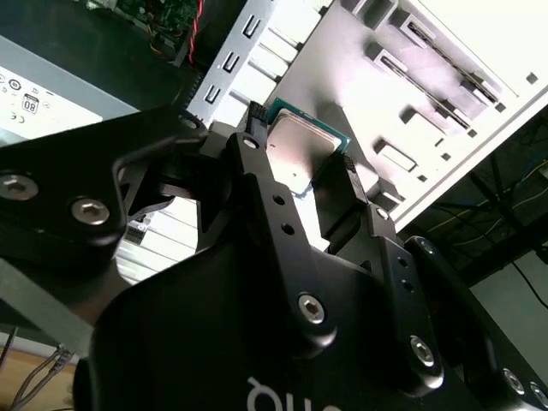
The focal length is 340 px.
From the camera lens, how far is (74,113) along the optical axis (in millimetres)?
222

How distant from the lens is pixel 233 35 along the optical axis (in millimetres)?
183

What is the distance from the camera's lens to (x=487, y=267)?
1.355m

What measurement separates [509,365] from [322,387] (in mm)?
63

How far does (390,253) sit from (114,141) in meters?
0.083

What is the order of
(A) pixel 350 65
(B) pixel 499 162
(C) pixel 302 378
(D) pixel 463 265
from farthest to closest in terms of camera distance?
(D) pixel 463 265 > (B) pixel 499 162 > (A) pixel 350 65 > (C) pixel 302 378

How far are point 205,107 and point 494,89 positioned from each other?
316mm

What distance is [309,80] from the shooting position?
1.197 ft

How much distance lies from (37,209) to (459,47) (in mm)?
404

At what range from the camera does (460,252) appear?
1720 mm

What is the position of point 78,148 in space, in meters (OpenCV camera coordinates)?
(-0.044, -0.013, 0.077)

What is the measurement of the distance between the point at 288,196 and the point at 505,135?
439mm

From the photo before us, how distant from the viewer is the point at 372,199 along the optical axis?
18.29 inches

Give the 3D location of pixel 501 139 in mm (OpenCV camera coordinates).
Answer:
(287, -82, 421)

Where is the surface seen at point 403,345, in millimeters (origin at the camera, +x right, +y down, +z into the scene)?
(28, 30, 72)

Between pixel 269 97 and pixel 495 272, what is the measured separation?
4.560 ft

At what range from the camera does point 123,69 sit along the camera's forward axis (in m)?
0.327

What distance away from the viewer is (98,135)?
8.4cm

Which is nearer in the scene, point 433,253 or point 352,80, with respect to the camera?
point 433,253

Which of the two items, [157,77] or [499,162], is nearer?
[157,77]

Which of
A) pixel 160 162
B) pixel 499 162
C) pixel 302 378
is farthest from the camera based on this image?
pixel 499 162

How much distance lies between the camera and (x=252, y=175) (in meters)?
0.097

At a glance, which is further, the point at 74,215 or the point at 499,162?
the point at 499,162
